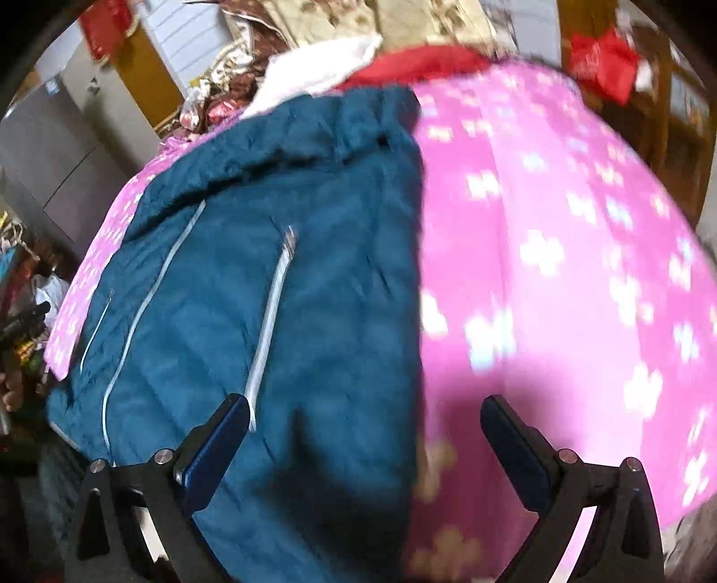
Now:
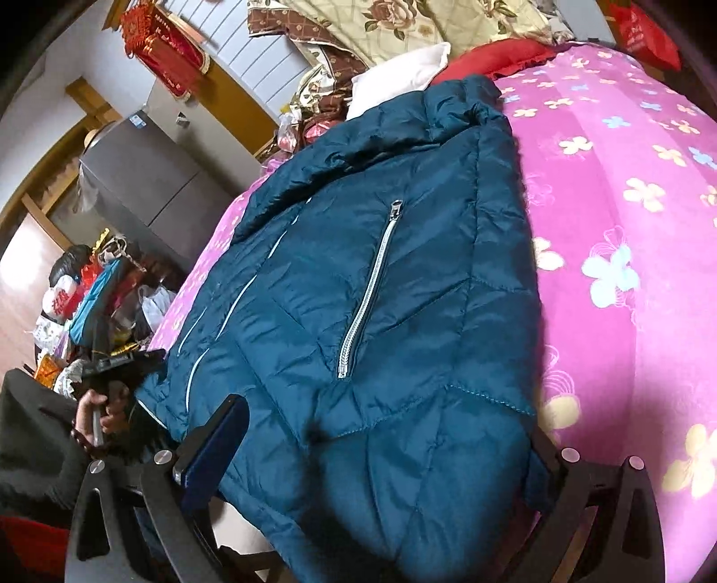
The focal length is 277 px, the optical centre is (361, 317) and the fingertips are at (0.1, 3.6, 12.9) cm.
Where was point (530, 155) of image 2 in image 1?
[434, 190]
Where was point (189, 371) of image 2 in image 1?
[101, 401]
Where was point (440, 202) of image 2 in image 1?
[335, 244]
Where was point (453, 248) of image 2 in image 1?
[345, 304]
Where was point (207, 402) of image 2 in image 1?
[128, 440]
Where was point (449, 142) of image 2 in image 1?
[353, 168]
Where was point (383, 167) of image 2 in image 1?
[282, 184]
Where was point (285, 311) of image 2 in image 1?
[186, 347]
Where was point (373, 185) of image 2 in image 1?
[270, 206]
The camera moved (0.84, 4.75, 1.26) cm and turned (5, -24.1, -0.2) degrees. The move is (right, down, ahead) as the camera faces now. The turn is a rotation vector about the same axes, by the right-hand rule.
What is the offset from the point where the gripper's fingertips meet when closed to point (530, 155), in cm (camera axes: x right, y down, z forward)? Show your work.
In image 1: (434, 190)
Lens distortion: too large to triangulate
Depth by eye ~ 18.3 cm
Right of the camera ~ 15.2 cm
Down from the camera ~ -14.6 cm
Offset = (right, down, depth) - fingertips = (15.2, -14.6, 18.3) - (0.1, 3.6, 12.9) = (15.1, -18.2, 5.4) cm
Between the fingers? no
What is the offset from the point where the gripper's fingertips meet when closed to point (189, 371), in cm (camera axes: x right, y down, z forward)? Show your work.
In image 1: (101, 401)
Lens distortion: too large to triangulate
Depth by eye ~ 24.3 cm
Right of the camera ~ -17.8 cm
Down from the camera ~ 5.5 cm
Offset = (right, down, depth) - fingertips = (-17.8, 5.5, 24.3) - (0.1, 3.6, 12.9) = (-17.9, 1.9, 11.4) cm
Between the fingers? no
